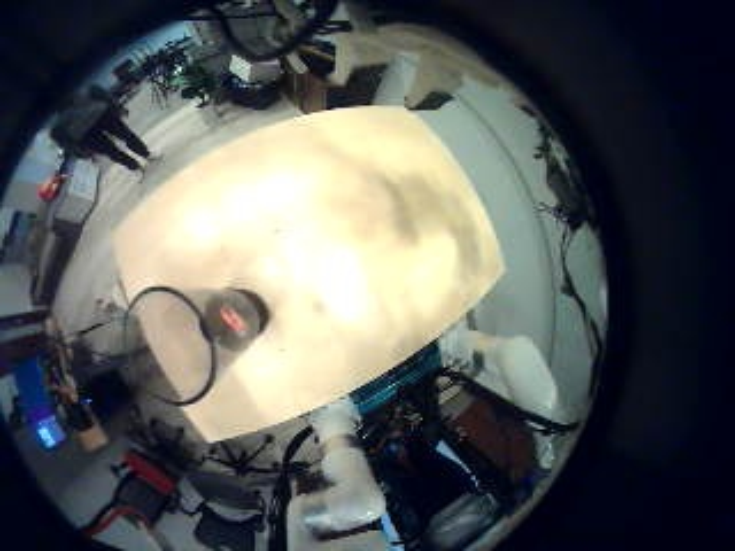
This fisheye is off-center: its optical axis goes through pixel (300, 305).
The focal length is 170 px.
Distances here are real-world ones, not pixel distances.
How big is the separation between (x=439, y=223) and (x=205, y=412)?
0.85m

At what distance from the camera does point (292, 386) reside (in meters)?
0.39

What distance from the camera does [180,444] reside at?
3.856 feet

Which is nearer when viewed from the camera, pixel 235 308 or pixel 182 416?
pixel 235 308

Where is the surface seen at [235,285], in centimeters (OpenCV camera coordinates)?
(-14.4, -4.4, 37.3)

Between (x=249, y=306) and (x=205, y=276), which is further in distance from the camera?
(x=205, y=276)

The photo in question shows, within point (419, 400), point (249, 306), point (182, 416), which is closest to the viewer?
point (249, 306)

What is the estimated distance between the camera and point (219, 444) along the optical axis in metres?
1.17

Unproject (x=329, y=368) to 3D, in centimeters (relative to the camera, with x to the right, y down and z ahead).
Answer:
(7.1, 15.1, 39.1)

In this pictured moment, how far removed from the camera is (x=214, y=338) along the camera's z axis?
0.421 ft

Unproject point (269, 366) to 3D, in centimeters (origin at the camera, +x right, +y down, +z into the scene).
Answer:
(-7.0, 14.4, 38.9)

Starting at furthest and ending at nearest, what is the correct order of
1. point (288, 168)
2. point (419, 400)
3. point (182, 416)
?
1. point (182, 416)
2. point (419, 400)
3. point (288, 168)

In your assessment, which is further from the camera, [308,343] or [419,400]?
[419,400]

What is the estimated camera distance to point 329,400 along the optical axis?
0.40 metres

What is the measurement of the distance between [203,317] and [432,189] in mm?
635

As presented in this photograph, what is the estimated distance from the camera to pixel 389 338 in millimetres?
388

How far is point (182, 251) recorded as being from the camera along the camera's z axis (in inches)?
14.39

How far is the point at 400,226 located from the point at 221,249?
0.44 meters

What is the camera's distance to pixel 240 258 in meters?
0.37

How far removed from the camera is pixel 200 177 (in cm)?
35.3

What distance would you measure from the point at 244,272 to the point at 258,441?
4.881ft

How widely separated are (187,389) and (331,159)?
546 millimetres

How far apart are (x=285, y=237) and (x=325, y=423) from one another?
0.47 meters
